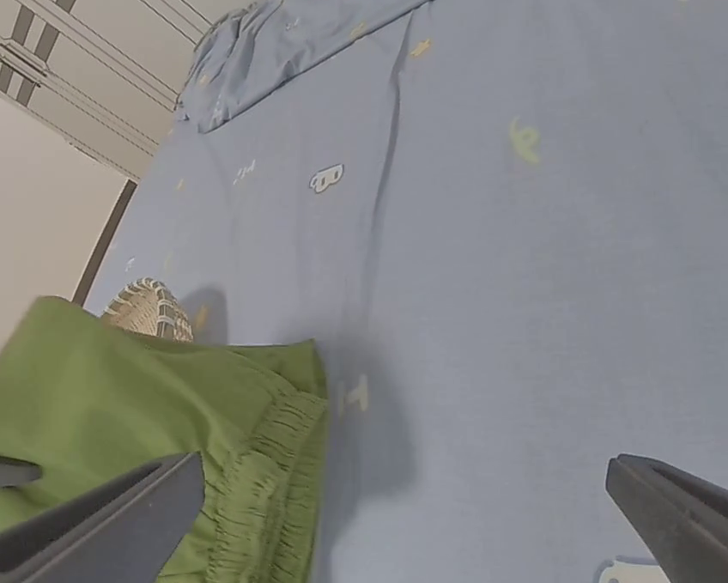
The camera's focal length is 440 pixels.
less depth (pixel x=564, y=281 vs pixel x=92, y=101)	pixel x=564, y=281
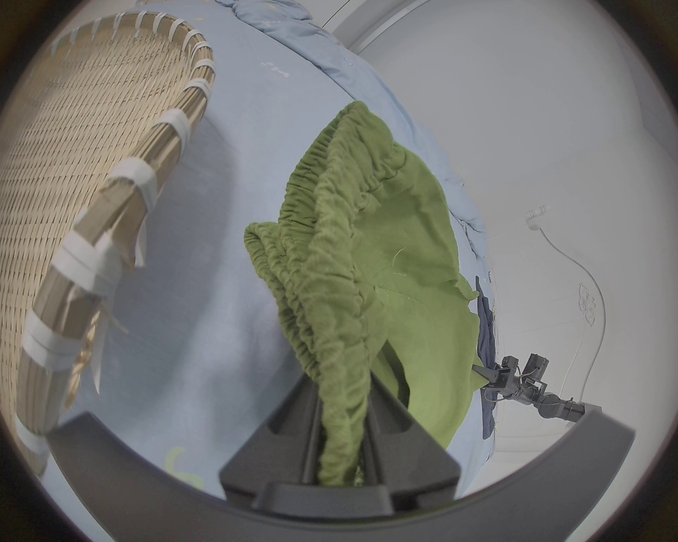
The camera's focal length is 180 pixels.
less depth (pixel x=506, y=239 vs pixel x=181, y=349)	pixel x=181, y=349
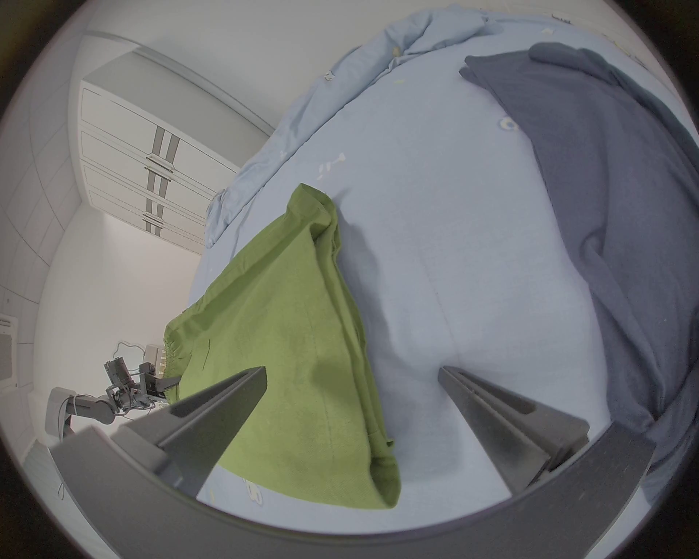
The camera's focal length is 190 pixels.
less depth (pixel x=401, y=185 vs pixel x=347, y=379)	pixel x=347, y=379
